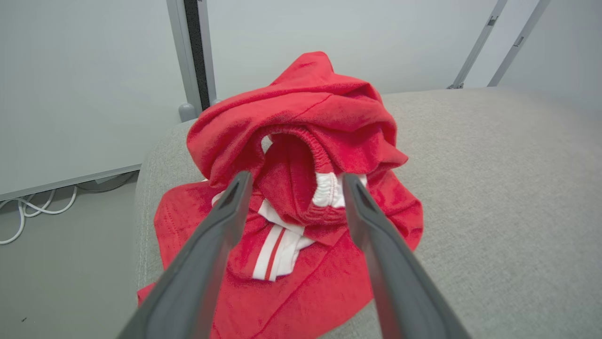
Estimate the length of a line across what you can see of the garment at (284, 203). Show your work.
Actual span ~ 17.2 cm
Edge pixels: (226, 100), (349, 317)
Apparent span = sqrt((349 - 226)**2 + (317 - 100)**2) = 249 px
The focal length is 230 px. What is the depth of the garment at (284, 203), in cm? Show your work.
Distance = focal length * actual span / apparent span = 230 * 17.2 / 249 = 15.9 cm
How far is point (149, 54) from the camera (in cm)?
47.5
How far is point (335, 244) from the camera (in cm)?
18.0
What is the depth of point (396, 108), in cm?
41.3
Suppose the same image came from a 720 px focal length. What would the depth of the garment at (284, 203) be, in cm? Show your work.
Distance = focal length * actual span / apparent span = 720 * 17.2 / 249 = 49.7 cm
